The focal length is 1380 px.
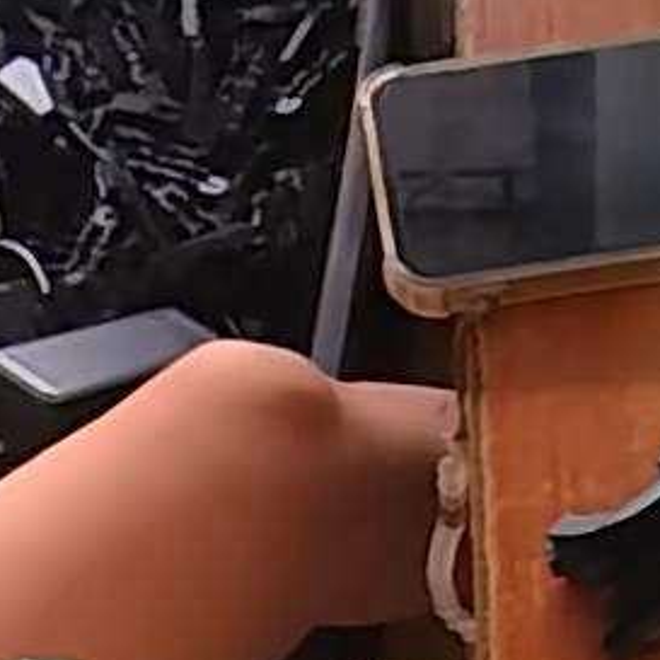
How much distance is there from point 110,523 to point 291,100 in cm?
51.7

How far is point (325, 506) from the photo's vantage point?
1.397 feet

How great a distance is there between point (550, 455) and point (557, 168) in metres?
0.081

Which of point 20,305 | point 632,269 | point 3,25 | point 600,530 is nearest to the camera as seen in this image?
point 600,530

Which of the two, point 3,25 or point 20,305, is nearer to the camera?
point 20,305

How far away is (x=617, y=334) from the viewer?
13.02 inches

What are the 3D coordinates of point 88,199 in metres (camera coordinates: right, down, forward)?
(-0.147, -0.079, 0.864)

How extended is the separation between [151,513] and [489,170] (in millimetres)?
150

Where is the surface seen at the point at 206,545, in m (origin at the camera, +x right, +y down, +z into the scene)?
(-0.037, 0.065, 0.417)

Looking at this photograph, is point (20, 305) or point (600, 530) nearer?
point (600, 530)

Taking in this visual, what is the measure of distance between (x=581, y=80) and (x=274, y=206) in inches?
18.78

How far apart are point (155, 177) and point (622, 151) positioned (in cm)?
55.1

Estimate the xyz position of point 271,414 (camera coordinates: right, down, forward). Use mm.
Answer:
(-18, 27, 436)

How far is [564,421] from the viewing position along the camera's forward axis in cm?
31.9

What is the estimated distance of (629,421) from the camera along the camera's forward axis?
31.7cm

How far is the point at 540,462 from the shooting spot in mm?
313

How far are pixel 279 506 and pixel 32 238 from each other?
0.469 metres

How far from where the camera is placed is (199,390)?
433 mm

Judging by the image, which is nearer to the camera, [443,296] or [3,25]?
[443,296]

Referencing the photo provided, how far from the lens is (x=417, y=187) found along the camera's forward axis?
13.92 inches

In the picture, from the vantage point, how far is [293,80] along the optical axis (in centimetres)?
89.9

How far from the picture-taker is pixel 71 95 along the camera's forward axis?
949 mm

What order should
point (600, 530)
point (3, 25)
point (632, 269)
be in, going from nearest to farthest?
1. point (600, 530)
2. point (632, 269)
3. point (3, 25)
